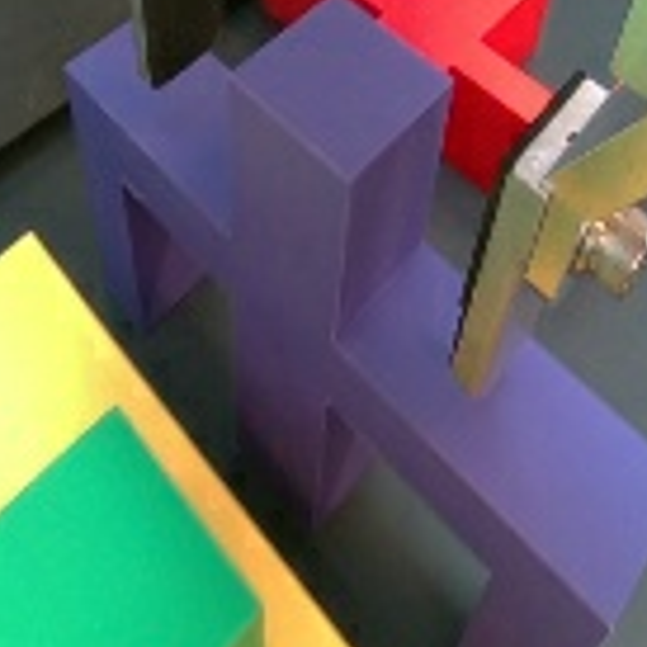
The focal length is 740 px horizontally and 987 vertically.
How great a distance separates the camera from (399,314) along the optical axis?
0.16 metres

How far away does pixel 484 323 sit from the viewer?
0.448 ft

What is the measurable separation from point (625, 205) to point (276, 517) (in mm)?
125

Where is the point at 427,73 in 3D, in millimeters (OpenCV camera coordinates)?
(19, -35, 139)

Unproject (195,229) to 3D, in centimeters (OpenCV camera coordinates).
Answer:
(-3.0, -1.7, 17.2)

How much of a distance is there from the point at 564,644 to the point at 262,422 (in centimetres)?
8.7

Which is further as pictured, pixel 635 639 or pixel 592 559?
pixel 635 639

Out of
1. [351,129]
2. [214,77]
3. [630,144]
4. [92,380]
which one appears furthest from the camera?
[214,77]

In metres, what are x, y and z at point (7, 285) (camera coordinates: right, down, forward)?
(-0.073, -0.007, 0.166)

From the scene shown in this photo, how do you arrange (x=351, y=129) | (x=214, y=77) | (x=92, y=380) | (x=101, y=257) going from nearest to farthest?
(x=351, y=129), (x=92, y=380), (x=214, y=77), (x=101, y=257)

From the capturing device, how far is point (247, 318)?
17.4cm

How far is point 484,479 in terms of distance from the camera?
13.8 cm

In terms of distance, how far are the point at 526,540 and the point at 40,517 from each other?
83mm

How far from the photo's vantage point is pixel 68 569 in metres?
0.11

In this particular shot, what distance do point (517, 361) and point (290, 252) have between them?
48 millimetres

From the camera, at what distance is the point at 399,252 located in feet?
0.52

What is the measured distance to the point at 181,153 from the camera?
17.3 cm

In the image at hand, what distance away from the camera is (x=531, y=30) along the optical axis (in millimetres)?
296

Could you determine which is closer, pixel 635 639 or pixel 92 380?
pixel 92 380

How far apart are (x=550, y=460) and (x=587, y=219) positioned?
0.04 meters

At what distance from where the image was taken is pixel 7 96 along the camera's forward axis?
250 millimetres

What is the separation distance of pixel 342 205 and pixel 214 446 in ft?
0.34

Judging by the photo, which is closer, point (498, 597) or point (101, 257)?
point (498, 597)
